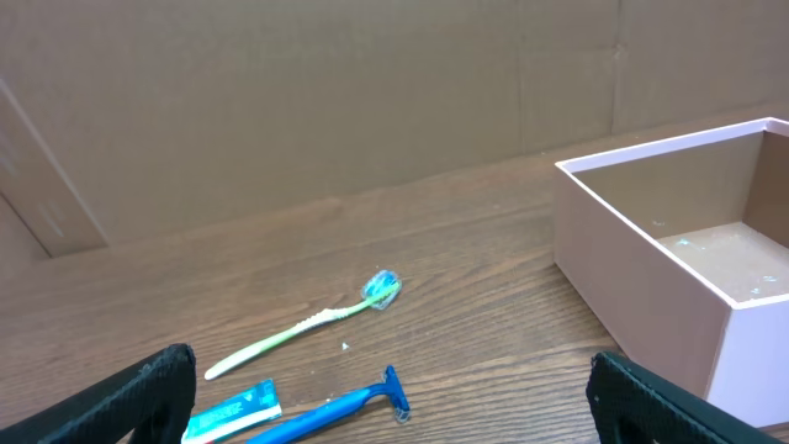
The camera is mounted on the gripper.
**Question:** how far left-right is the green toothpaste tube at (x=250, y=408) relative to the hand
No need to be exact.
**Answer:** About 11 centimetres left.

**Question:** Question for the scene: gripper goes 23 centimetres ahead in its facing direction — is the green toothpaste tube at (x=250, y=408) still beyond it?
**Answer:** No.

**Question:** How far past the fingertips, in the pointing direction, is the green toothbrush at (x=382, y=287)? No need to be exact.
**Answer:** 25 centimetres more.

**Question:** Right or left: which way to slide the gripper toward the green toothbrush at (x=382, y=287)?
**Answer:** Left.

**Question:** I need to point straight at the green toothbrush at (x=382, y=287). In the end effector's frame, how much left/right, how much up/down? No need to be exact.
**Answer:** It's 1 centimetre left and 15 centimetres down.

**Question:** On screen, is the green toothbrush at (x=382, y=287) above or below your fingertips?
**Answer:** The green toothbrush at (x=382, y=287) appears above the fingertips in the picture.

